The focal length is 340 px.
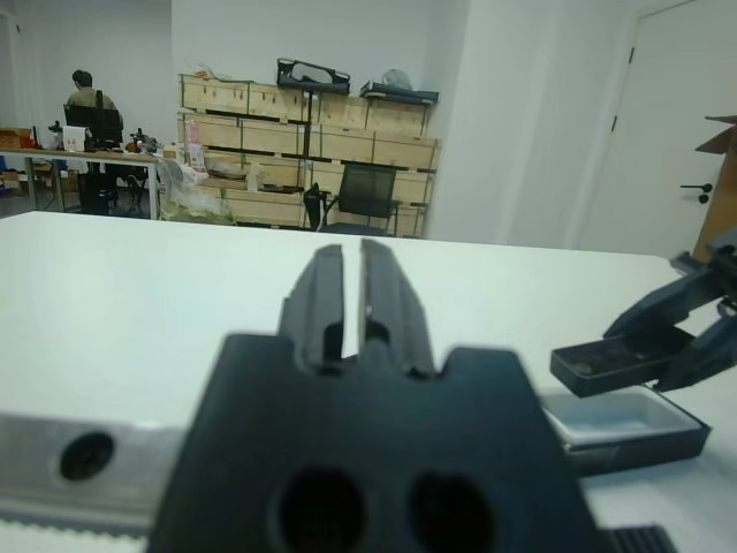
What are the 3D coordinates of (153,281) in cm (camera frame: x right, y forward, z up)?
(-20.5, 35.9, -0.4)

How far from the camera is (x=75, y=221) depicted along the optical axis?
57.5 cm

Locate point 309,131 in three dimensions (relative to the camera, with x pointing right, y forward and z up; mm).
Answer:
(-289, 2519, 1085)

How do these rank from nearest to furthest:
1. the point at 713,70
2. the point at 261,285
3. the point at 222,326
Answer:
the point at 222,326
the point at 261,285
the point at 713,70

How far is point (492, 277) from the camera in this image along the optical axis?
0.51 m

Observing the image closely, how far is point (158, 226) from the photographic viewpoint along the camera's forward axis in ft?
1.97

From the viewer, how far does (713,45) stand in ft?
6.17

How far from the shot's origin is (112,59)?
3.37 meters

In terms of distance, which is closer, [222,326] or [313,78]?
[222,326]

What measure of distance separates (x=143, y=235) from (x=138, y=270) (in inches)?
7.00

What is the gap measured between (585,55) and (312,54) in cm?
205.7

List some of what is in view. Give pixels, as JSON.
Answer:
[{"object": "person", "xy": [82, 99]}]

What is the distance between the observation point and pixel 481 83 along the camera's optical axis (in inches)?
94.77

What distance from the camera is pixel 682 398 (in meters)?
0.25

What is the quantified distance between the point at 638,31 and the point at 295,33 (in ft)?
8.38

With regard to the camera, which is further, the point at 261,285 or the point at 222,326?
the point at 261,285

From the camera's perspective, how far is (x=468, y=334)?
1.047ft

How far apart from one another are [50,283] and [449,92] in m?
2.73
